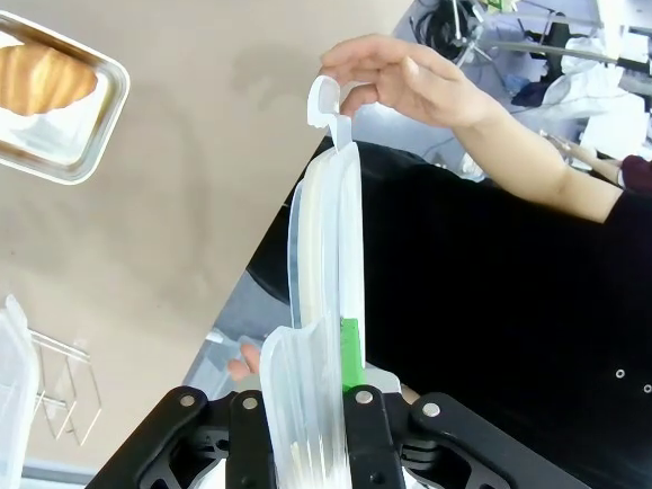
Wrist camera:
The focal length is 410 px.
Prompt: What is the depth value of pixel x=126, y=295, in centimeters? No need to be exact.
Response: About 47 centimeters from the camera.

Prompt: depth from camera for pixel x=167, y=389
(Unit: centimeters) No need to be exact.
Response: About 55 centimeters from the camera.

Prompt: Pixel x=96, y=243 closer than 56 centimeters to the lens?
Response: yes

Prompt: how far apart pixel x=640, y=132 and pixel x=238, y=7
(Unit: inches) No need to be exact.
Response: Roughly 132 inches.

